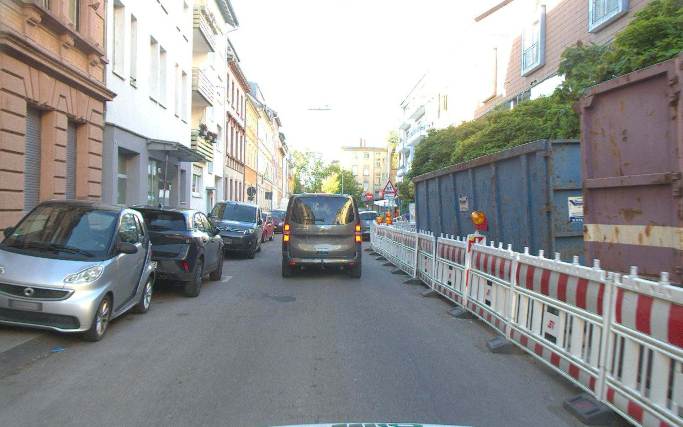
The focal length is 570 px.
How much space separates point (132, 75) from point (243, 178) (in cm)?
2836

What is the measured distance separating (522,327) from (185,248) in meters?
5.88

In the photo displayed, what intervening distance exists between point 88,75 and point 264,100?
5288cm

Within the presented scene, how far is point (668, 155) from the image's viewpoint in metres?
4.42

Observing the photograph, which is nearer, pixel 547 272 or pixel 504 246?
pixel 547 272

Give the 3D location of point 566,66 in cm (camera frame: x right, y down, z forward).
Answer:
(385, -240, 1009)

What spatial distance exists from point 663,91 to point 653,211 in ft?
2.95

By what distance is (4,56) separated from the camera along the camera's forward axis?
9970 mm

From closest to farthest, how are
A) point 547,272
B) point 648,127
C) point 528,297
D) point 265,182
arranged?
point 648,127 → point 547,272 → point 528,297 → point 265,182

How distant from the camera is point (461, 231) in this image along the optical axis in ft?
33.9

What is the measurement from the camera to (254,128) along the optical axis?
5399 centimetres

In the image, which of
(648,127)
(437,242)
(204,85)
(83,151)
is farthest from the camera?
(204,85)

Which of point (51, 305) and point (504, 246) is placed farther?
point (504, 246)

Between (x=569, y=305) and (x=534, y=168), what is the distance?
2.49 metres

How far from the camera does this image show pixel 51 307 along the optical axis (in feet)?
21.2

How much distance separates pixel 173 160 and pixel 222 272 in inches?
375

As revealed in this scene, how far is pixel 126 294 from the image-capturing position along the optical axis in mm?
7694

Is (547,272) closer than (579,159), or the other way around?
(547,272)

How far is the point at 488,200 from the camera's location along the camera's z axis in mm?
8900

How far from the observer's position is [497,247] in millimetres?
8442

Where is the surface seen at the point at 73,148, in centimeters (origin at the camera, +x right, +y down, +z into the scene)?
(-649, -138, 1359)

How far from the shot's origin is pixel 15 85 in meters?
10.4

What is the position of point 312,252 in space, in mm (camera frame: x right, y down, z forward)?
(-758, 880, 12478)
